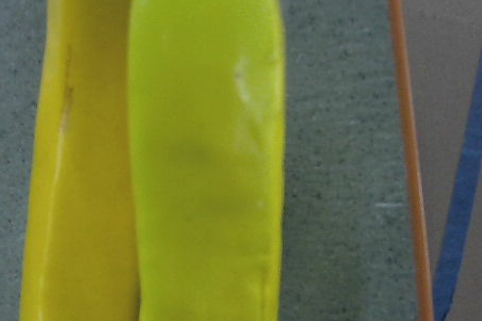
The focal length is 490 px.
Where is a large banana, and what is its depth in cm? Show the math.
Location: (206, 36)
Edge pixels: (132, 169), (282, 169)
Size in the image = 282 − 132 = 150 px
Actual size ≈ 4.2 cm
Depth = focal length × actual size / size in the image = 490 × 4.2 / 150 = 13.7 cm
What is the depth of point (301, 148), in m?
0.165
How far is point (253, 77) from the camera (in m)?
0.130
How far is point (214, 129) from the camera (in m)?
0.129
